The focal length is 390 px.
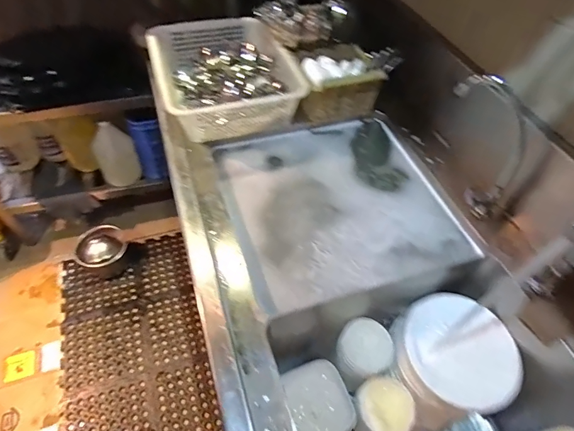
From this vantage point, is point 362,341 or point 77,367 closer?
point 362,341

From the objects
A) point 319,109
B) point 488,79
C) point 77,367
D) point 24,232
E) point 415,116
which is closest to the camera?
point 488,79

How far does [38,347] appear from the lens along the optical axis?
1.439m

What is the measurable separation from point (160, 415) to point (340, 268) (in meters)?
0.951

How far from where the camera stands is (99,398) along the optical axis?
135.1cm

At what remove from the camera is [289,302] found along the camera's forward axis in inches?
29.61

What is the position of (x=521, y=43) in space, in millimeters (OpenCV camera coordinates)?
(539, -394, 891)

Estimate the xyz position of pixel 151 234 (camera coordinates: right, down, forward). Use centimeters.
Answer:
(-62.3, 8.9, 179.0)

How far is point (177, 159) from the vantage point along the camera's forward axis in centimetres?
87.6

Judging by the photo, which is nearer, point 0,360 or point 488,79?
point 488,79

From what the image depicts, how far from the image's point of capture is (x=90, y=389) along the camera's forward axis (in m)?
1.369

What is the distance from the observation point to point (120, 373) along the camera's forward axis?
4.607ft

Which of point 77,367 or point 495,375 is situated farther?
point 77,367

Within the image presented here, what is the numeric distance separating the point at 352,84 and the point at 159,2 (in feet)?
3.422

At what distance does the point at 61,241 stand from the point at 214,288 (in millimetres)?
1448

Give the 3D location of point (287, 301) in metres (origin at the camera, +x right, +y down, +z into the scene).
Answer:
(0.002, 0.167, 0.753)

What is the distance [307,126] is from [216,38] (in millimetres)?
436

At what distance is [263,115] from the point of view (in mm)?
982

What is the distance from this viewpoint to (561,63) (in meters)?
0.730

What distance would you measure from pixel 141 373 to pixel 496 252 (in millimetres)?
1236

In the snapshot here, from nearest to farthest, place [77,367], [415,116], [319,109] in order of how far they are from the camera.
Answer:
[319,109] → [415,116] → [77,367]

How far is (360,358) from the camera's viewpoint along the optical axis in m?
0.847

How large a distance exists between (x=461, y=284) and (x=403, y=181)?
0.289m
